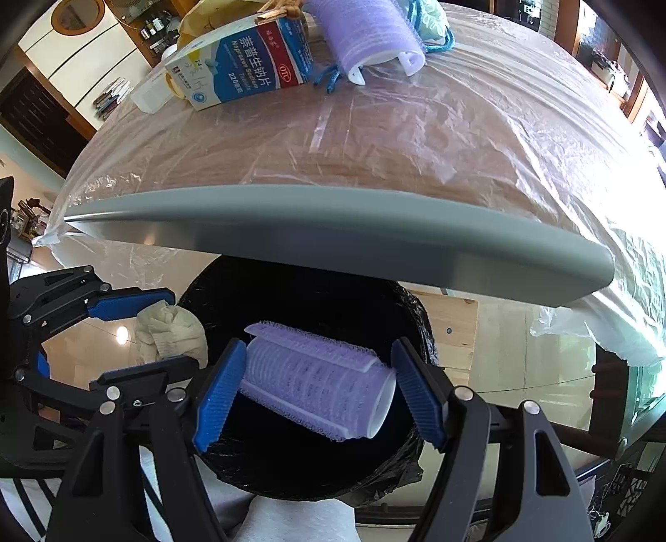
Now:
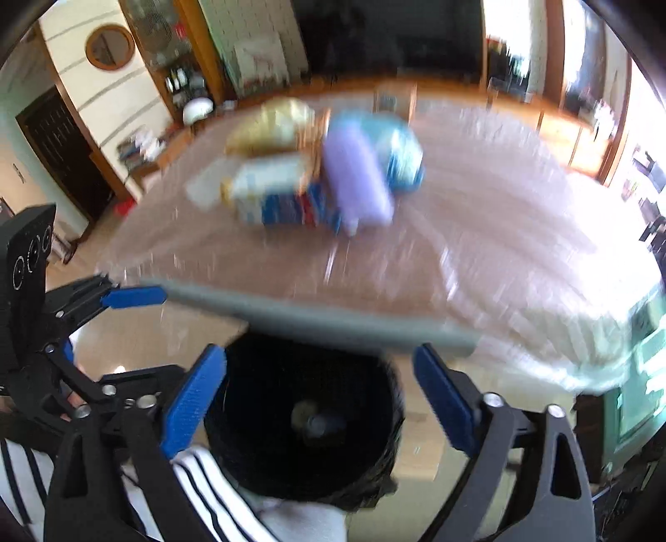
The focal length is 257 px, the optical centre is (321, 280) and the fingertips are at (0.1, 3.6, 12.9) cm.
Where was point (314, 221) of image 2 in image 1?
[295, 78]
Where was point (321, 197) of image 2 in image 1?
[303, 44]
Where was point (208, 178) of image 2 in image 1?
[158, 76]
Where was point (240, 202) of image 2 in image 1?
[181, 75]
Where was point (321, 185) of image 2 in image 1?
[302, 27]
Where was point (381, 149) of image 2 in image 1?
out of view
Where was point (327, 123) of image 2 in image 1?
out of view
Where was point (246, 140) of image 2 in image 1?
[197, 10]
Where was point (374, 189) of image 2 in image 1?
[390, 14]
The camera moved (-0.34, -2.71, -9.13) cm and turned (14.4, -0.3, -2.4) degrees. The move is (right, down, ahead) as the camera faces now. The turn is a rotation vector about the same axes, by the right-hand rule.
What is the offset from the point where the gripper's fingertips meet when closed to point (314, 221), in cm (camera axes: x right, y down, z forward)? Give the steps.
Same point in image 1: (295, 78)
Lens distortion: too large to triangulate
Estimated depth ≈ 22.3 cm
Right of the camera ≈ -0.6 cm
Down from the camera ≈ -5.3 cm
Offset = (right, down, depth) − fingertips = (-0.6, -5.3, 22.3) − (0.1, 3.6, 12.9) = (-0.7, -8.9, 9.4) cm
Between the fingers? no
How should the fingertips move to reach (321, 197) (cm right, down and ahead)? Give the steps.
Same point in image 1: (303, 44)
Lens distortion: too large to triangulate
Estimated depth ≈ 20.8 cm
Right of the camera ≈ 0.0 cm
Down from the camera ≈ -7.0 cm
Offset = (right, down, depth) − fingertips = (0.0, -7.0, 20.8) − (0.1, 3.6, 12.9) = (-0.1, -10.6, 7.9) cm
Between the fingers? no
